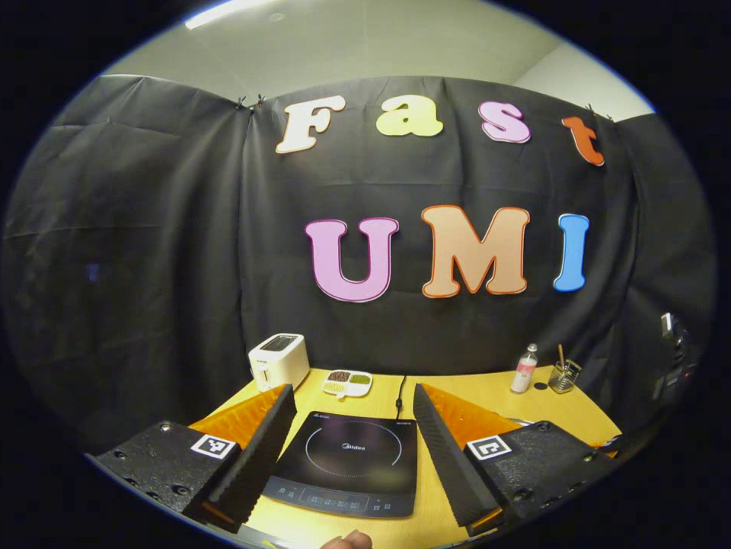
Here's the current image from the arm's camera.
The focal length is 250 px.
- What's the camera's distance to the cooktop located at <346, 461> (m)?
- ~0.329 m.
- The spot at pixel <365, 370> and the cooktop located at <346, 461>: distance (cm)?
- ~47.0 cm.
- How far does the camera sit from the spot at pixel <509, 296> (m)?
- ~0.681 m.
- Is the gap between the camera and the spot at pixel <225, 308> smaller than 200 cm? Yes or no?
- Yes.
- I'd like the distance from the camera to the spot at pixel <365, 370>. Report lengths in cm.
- ~79.7 cm.
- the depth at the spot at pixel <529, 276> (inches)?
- ~26.0 in.
